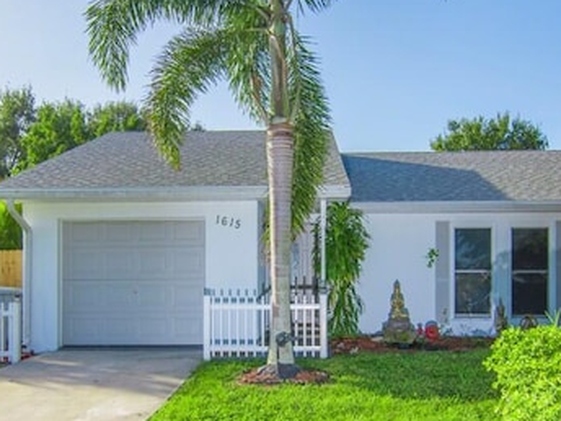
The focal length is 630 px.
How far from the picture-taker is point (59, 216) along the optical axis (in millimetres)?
11305

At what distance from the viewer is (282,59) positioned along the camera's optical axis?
28.4 feet

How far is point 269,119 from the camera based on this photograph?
28.8 feet

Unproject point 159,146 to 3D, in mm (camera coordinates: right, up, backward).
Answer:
(-1761, 913, -9289)

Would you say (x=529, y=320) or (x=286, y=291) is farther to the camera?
(x=529, y=320)

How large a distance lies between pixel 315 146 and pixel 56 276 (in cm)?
519

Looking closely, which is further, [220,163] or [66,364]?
[220,163]

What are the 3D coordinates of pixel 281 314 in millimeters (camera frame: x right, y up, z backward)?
(10, -1401, -8438)

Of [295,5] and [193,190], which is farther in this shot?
[193,190]

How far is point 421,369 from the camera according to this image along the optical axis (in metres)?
8.54

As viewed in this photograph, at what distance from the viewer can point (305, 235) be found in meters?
12.1

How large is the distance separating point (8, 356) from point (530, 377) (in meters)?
8.13

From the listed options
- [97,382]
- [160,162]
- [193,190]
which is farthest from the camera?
[160,162]

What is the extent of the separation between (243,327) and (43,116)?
21153mm

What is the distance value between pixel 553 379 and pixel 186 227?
8372 mm

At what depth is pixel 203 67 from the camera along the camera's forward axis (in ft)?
29.5

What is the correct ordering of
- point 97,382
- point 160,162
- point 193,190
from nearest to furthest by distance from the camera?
point 97,382 < point 193,190 < point 160,162

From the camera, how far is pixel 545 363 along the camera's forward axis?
4.26 m

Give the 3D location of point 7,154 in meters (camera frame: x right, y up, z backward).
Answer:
(-13.82, 2.79, -32.28)

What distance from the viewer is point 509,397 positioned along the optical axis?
4.60m

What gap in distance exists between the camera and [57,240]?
1124 centimetres

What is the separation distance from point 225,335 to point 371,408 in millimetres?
4126

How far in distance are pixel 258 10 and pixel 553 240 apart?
7368 millimetres
